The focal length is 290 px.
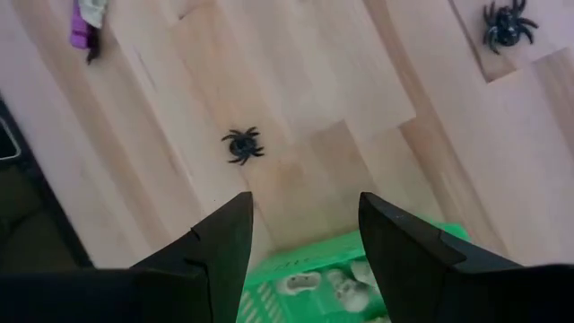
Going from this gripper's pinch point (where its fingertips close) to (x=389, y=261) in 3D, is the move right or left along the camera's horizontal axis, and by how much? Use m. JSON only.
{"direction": "right", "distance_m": 0.020}

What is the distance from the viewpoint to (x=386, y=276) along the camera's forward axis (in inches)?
3.38

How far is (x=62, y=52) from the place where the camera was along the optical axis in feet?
0.82

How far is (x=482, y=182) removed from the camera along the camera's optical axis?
0.19m

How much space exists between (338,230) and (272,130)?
0.291ft

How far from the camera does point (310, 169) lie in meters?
0.21

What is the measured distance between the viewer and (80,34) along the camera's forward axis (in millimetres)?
230

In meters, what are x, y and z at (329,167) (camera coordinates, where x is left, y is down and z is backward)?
(-0.033, 0.006, -0.211)

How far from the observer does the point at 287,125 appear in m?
0.21

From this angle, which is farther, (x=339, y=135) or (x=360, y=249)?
(x=339, y=135)

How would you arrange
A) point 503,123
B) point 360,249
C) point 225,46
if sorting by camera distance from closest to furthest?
point 360,249, point 503,123, point 225,46

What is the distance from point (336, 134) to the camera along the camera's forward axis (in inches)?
8.10

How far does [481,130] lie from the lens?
0.18 m

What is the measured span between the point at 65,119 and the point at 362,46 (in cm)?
26.2

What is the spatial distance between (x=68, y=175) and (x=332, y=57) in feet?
0.85

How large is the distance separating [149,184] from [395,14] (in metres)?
0.23

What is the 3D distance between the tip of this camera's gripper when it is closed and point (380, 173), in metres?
0.11

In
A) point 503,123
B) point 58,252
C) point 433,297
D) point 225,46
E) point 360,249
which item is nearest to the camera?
point 433,297

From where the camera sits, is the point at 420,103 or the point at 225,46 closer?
the point at 420,103

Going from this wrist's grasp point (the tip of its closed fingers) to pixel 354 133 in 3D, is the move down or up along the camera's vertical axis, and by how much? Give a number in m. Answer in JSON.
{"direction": "up", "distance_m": 0.037}

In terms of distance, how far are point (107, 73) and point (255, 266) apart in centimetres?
20.3

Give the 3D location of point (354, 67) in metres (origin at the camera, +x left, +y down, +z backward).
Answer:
(-0.048, -0.061, -0.196)

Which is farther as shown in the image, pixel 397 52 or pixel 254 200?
pixel 254 200

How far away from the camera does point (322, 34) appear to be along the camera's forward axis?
0.20 meters

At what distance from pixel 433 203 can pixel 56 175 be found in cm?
32.8

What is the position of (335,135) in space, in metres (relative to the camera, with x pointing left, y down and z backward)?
(-0.037, -0.017, -0.206)

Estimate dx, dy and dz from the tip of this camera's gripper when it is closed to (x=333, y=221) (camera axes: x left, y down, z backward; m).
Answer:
(-0.026, 0.027, -0.108)
